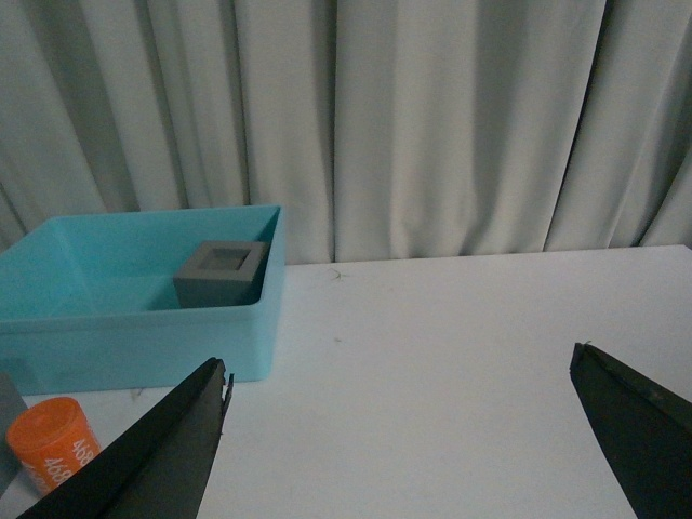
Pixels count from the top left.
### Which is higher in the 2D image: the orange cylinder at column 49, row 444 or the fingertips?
The fingertips

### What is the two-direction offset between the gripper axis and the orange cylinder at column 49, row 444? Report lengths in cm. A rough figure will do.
22 centimetres to the left / 19 centimetres down

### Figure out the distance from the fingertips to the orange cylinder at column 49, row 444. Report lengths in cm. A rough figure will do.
About 31 centimetres

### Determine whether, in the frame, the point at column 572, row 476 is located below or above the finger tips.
Below

